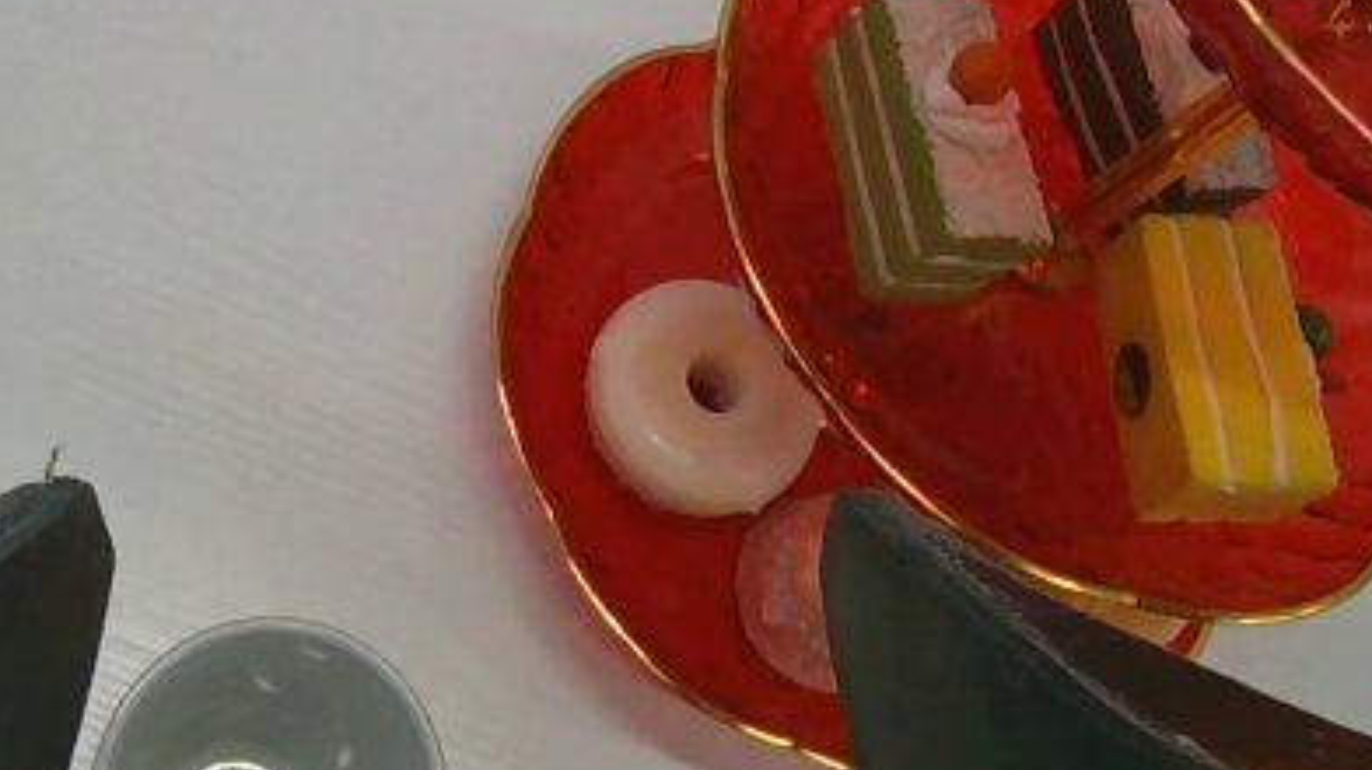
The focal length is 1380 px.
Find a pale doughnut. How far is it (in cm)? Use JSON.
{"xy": [705, 418], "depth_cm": 38.2}
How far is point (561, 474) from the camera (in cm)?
37.9
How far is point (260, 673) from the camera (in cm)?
28.1
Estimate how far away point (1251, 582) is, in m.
0.283
